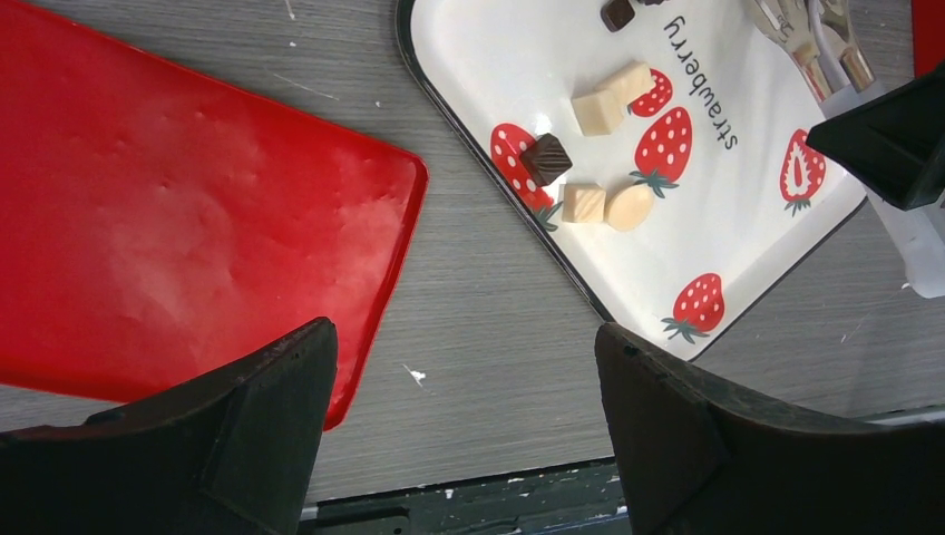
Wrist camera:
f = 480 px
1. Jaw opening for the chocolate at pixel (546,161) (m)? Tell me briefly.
Approximately 0.027 m.
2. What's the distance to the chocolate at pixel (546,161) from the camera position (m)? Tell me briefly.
Around 0.312 m.
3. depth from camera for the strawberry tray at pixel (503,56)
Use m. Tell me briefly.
0.300 m, roughly.
